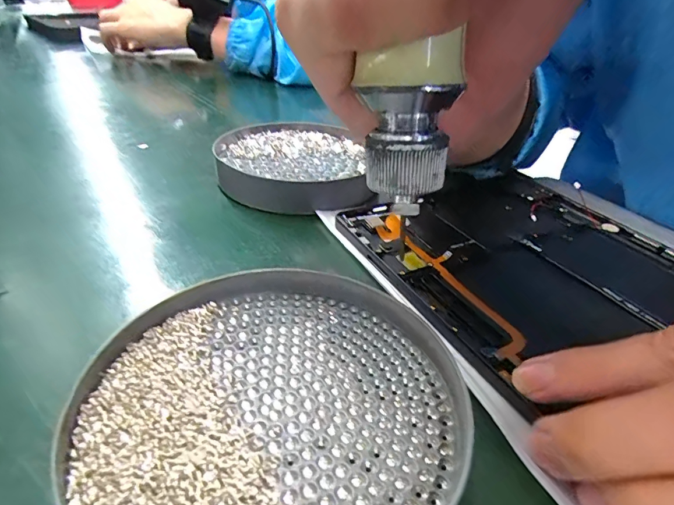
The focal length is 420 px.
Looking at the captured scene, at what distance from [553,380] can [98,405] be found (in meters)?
0.141

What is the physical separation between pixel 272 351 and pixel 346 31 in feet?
0.344

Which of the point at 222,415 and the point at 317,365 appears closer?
the point at 222,415

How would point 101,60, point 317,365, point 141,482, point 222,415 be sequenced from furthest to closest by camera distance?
point 101,60 → point 317,365 → point 222,415 → point 141,482

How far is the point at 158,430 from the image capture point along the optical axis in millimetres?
119

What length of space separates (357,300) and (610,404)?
0.092m

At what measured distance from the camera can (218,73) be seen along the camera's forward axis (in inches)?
22.93

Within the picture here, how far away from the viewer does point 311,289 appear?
0.177m

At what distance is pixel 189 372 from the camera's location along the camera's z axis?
138 millimetres

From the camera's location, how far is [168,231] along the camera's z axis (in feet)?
0.761

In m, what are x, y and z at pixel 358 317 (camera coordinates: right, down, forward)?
(0.009, 0.027, 0.169)

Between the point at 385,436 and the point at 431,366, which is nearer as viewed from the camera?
the point at 385,436

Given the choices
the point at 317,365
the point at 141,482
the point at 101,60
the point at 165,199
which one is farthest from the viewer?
the point at 101,60

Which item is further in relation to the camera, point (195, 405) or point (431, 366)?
point (431, 366)

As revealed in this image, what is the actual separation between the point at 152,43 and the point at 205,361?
68.4 cm

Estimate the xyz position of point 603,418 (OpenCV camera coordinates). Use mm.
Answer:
(67, 42, 104)

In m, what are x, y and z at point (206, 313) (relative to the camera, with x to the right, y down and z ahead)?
(-0.051, 0.024, 0.164)

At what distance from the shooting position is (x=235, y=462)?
0.373 feet

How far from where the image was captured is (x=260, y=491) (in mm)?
108

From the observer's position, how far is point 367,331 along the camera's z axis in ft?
0.533

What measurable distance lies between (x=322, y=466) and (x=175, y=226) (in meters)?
0.166

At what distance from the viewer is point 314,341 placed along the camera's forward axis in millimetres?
157

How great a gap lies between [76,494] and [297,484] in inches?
2.13
